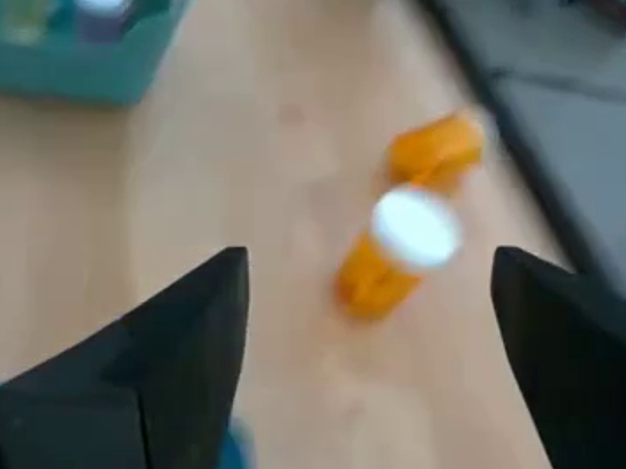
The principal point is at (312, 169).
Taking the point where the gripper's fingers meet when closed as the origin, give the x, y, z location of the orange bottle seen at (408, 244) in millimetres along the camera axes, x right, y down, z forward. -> 34, 17, 162
